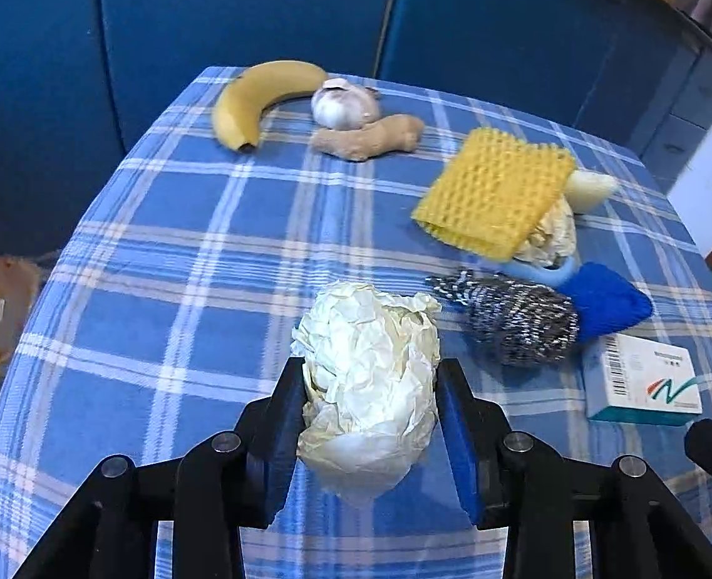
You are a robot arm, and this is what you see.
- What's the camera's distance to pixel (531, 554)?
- Around 5cm.
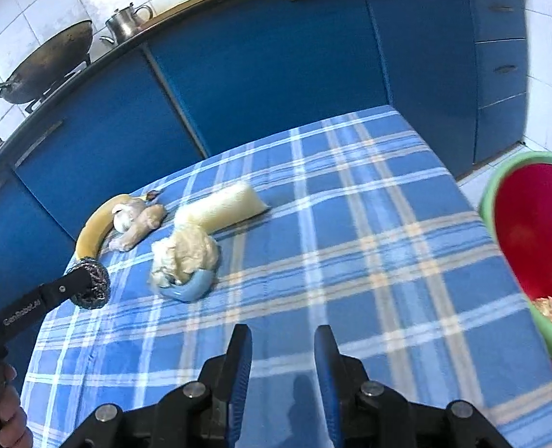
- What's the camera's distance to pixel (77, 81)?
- Around 42cm.
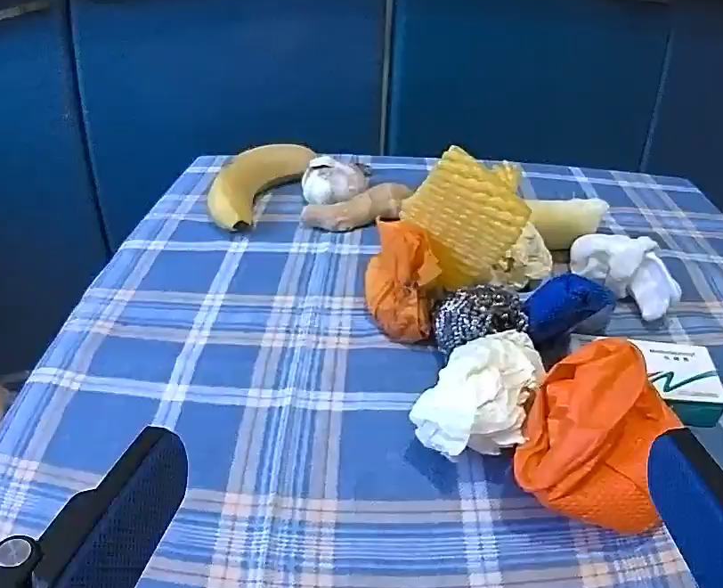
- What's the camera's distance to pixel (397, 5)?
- Around 60cm.
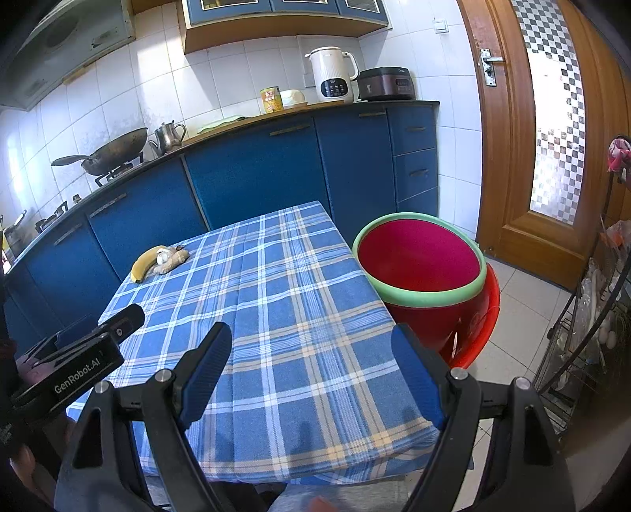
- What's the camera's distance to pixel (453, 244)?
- Around 44cm.
